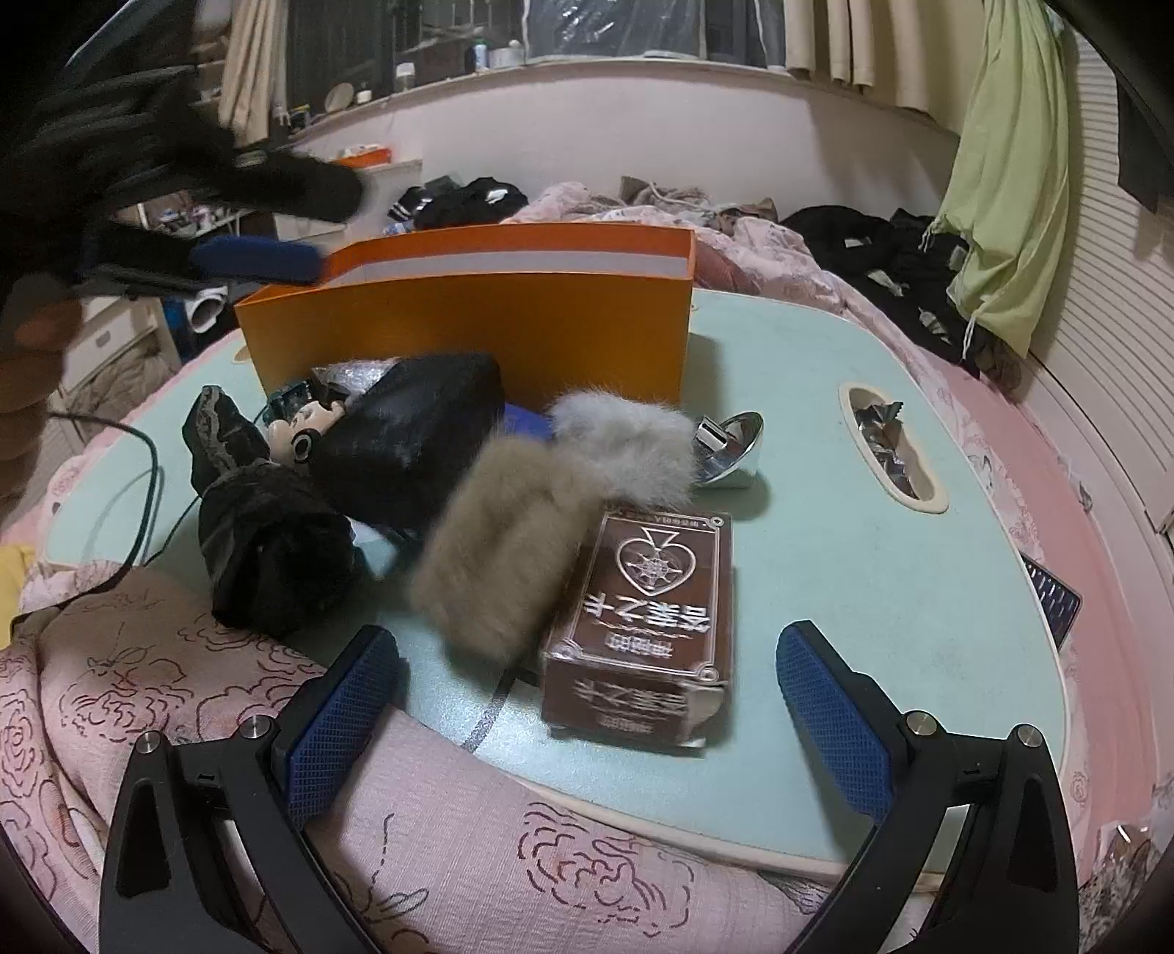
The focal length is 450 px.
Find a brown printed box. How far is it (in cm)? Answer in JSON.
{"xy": [653, 623], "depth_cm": 9.6}
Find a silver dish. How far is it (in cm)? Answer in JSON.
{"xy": [734, 448], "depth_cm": 14.5}
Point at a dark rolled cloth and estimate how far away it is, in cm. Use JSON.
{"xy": [271, 550], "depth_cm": 9.2}
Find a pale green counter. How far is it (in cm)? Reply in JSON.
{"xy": [865, 588], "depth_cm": 12.5}
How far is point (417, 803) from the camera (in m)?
0.070
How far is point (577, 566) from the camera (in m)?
0.109
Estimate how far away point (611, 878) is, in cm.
6.4
